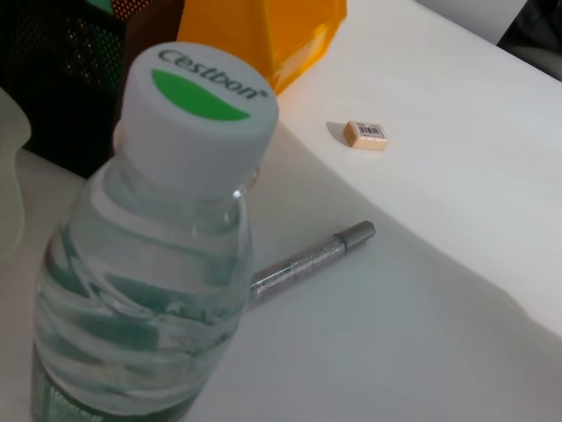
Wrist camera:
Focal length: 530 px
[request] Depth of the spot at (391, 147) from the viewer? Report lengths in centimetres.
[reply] 45.2 centimetres
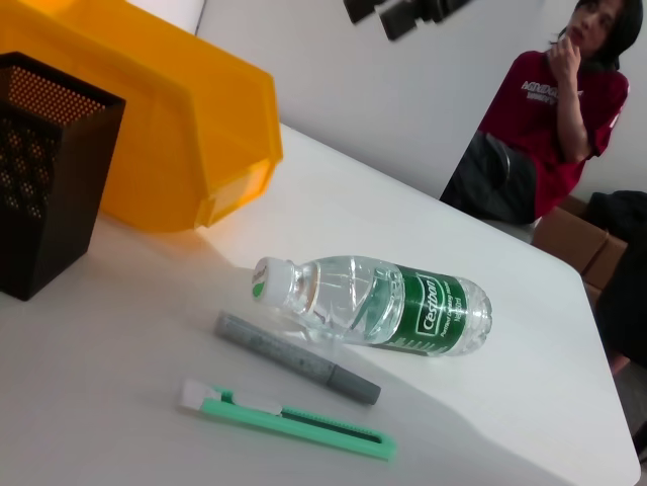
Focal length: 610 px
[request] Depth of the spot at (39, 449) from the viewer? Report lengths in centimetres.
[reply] 27.2 centimetres
